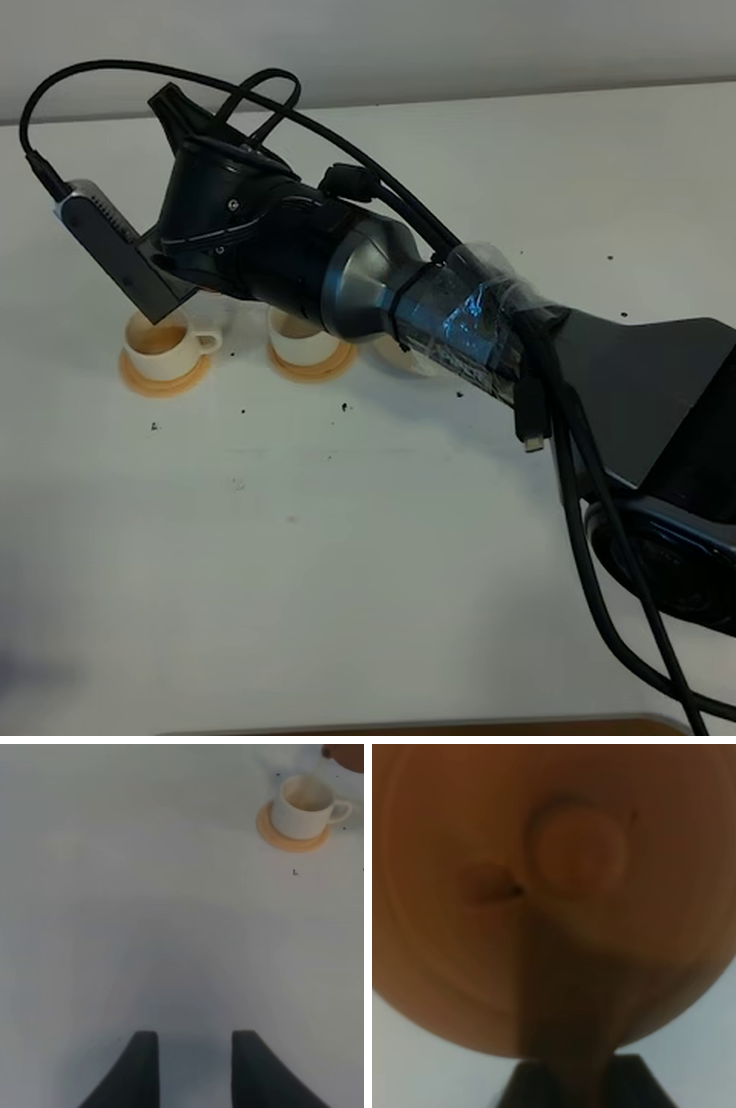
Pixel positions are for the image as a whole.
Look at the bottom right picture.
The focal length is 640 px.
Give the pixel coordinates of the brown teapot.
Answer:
[542, 848]

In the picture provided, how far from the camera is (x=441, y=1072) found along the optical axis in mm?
360

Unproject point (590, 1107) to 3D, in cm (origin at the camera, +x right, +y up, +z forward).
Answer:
(0.6, -3.1, 11.1)

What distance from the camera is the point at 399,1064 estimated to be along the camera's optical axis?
0.327 m

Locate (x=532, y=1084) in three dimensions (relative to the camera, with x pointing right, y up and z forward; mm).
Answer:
(-3, -25, 104)

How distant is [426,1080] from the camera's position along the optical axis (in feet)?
1.163

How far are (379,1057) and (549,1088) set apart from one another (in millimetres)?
227

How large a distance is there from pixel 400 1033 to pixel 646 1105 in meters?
0.234

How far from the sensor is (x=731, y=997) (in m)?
0.389

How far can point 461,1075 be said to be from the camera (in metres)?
0.377

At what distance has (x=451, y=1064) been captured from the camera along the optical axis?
363mm

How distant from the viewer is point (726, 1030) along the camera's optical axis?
15.48 inches

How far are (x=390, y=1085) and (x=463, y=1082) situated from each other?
0.189ft

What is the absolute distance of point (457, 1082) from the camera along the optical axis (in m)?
0.378
